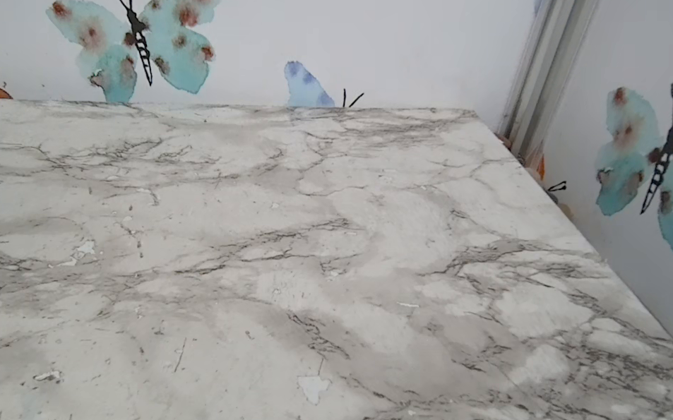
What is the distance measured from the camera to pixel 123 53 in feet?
1.44

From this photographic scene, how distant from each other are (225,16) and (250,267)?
0.835 ft

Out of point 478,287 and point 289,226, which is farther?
point 289,226

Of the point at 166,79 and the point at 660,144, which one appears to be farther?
the point at 166,79

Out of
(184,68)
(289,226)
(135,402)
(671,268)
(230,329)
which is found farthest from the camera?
(184,68)

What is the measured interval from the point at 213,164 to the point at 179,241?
96 millimetres

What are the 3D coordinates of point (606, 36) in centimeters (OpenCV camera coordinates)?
(22.5, -13.4, 44.5)

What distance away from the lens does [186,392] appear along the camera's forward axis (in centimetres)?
21.3

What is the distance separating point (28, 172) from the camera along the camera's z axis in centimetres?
33.8

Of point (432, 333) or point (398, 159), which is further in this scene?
point (398, 159)

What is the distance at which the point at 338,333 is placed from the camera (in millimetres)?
257

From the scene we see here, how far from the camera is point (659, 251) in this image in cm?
38.3

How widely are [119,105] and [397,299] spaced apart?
1.046 feet

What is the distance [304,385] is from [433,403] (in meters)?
0.06

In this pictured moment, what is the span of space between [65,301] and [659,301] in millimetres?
415

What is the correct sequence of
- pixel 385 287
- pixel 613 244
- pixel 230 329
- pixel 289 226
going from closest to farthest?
pixel 230 329 → pixel 385 287 → pixel 289 226 → pixel 613 244

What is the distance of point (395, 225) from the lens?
0.35 metres

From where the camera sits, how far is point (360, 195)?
1.220 ft

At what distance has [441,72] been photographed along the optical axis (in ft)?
1.63

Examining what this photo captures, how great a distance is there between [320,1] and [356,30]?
0.04m

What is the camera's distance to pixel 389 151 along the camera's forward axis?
0.43 m

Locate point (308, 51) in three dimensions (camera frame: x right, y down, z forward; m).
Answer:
(-0.029, -0.139, 0.469)

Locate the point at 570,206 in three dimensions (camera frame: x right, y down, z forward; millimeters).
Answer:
(218, 0, 480)
